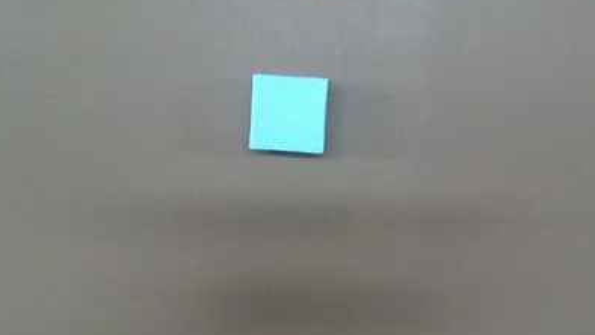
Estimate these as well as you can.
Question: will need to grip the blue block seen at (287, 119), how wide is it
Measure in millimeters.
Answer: 60 mm

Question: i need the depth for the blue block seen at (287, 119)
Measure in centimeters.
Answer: 48 cm

